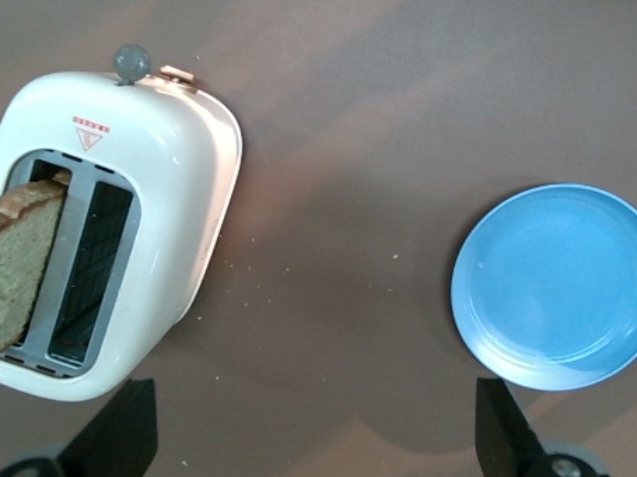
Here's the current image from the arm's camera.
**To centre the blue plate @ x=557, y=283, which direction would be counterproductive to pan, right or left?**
Left.

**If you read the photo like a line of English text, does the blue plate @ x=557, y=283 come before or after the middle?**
After.

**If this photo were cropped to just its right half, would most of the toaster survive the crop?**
No.

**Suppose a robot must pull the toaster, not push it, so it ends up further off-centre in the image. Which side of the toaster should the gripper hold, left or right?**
Left.

